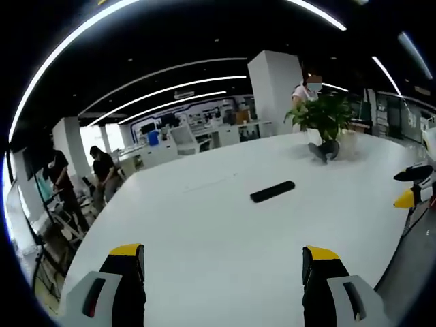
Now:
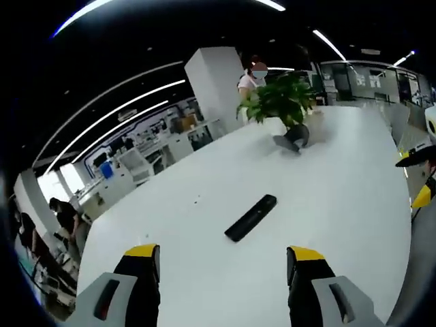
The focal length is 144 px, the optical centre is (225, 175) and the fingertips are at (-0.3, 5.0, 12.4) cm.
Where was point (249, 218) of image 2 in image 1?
[271, 190]
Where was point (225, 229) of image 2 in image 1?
[251, 193]
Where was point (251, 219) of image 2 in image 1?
[272, 191]
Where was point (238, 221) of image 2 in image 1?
[262, 191]
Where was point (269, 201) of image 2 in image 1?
[289, 185]
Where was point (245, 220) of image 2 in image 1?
[268, 191]
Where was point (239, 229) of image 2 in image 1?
[262, 194]
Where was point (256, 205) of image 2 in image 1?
[279, 184]
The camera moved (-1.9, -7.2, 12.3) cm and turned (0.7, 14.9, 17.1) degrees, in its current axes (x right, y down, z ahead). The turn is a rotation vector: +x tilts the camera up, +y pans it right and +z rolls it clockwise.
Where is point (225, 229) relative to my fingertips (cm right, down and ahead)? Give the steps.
Match in image 1: (251, 193)
Lens distortion: too large to triangulate
Depth ≈ 32.3 cm
Right of the camera ≈ 0.1 cm
Down from the camera ≈ 12.9 cm
Offset = (right, down, depth) − fingertips = (0.1, 12.9, 32.3) − (-0.3, 5.0, 12.4) = (0.4, 7.9, 19.9) cm
Between the fingers? no
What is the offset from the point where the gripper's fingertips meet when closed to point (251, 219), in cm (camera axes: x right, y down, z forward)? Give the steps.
Match in image 1: (272, 191)
Lens distortion: small
Corrected for the turn = (272, 191) rotated by (-0.7, -14.9, -17.1) degrees = (236, 183)
Disparity in y = 183 − 219 = -36 px
Pixels from centre = 183 − 175 = 8 px
Depth = (focal length × move down − pixels from centre × move ahead) / disparity = (144 × (-7.2) − 8 × 12.3) / (-36) = (-1036.8 − 98.4) / (-36) = -1135.2 / (-36) = 31.5 cm
Right of the camera ≈ 5.9 cm
Down from the camera ≈ 10.1 cm
Offset = (right, down, depth) − fingertips = (5.9, 10.1, 31.5) − (-0.3, 5.0, 12.4) = (6.2, 5.1, 19.1) cm
Between the fingers? no
